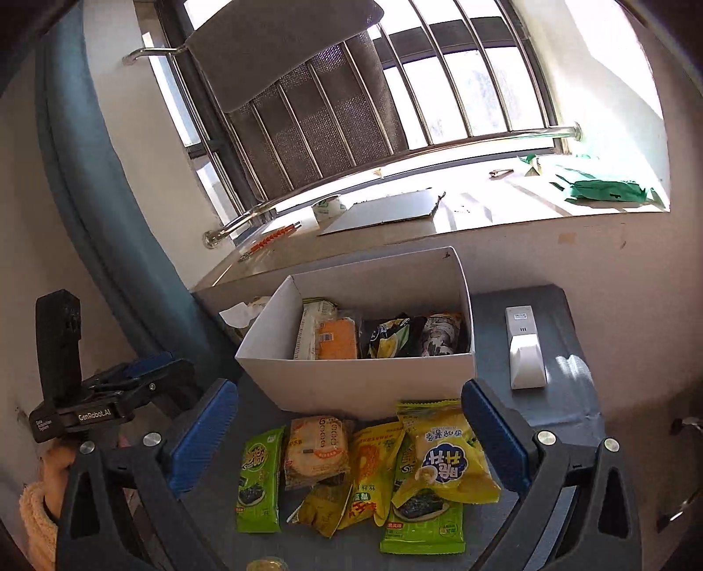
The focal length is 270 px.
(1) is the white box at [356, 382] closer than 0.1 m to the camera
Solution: No
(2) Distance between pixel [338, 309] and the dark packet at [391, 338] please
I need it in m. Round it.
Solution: 0.16 m
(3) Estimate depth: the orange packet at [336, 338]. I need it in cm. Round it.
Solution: 40 cm
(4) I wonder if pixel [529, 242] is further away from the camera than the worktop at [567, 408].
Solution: Yes
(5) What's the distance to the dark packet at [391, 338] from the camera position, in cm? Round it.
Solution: 35 cm
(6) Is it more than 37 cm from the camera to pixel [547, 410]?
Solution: No
